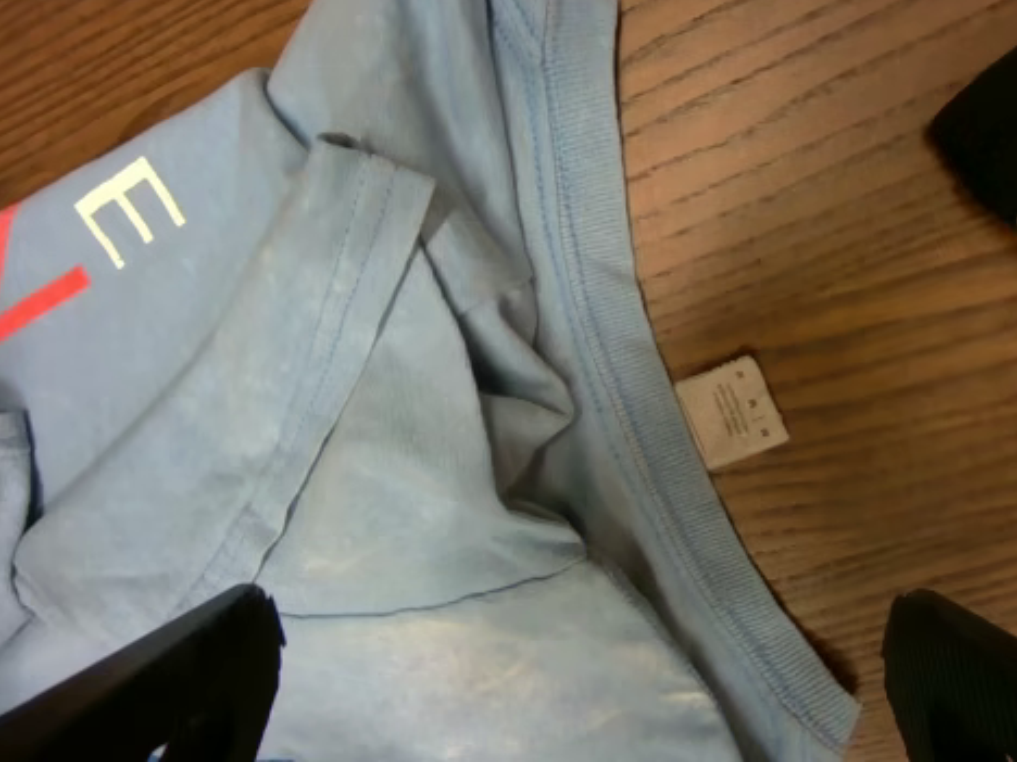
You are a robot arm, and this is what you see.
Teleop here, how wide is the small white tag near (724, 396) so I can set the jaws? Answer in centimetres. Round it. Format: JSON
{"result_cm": 2}
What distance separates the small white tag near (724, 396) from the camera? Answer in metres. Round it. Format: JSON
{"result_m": 0.20}
